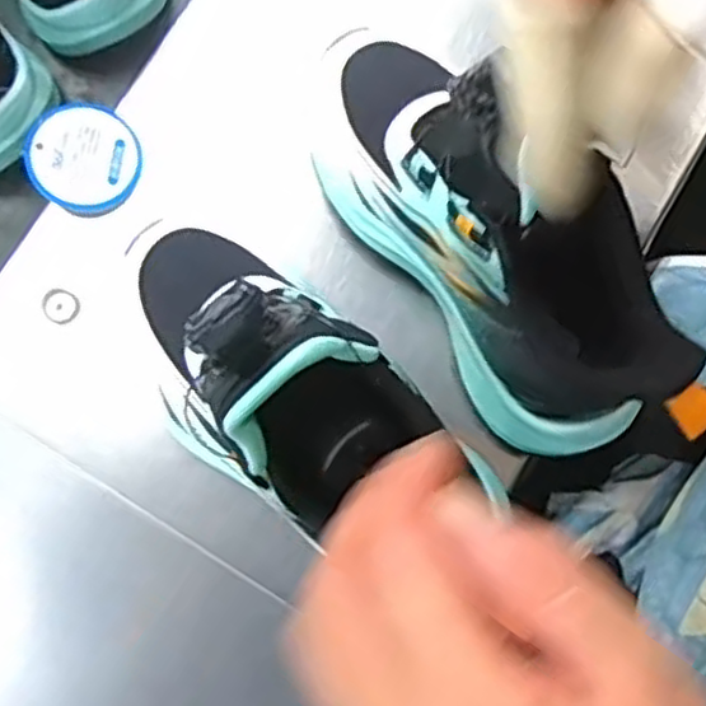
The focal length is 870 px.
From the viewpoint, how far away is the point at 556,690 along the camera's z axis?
0.185 metres

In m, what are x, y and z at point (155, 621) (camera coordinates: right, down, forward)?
(-0.082, 0.111, 0.368)

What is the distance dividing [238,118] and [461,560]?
10.28 inches

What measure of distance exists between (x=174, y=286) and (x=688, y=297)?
22.5 cm

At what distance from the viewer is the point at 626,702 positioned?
0.185 meters

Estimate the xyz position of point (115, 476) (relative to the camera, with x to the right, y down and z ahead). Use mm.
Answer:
(-101, 52, 372)

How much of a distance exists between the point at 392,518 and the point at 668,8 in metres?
0.131

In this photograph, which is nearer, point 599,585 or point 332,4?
point 599,585

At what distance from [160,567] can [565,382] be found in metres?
0.186

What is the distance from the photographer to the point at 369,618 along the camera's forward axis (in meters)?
0.199

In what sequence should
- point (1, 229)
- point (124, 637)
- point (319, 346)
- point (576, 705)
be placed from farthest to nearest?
point (1, 229)
point (124, 637)
point (319, 346)
point (576, 705)

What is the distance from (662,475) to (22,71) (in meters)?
0.331

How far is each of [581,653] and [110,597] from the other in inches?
9.32

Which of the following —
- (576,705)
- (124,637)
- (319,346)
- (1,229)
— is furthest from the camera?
(1,229)

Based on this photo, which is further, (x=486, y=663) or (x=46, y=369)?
(x=46, y=369)

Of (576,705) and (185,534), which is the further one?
(185,534)

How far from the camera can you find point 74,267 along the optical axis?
1.251ft

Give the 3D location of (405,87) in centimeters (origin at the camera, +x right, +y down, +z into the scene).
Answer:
(2.0, -10.4, 33.7)

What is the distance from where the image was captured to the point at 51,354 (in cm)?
37.7

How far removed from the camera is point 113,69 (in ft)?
1.382

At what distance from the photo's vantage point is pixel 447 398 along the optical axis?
0.377m

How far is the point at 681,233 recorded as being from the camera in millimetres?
940

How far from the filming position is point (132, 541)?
371mm
